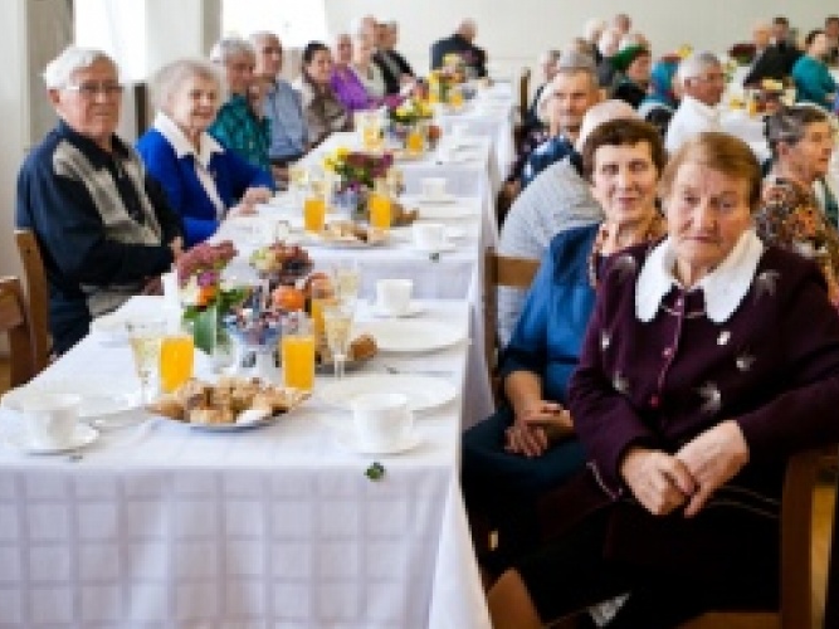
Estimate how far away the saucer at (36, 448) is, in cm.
213.5
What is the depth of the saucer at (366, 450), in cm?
216.8
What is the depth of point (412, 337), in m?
2.867
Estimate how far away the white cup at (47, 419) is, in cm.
210.9
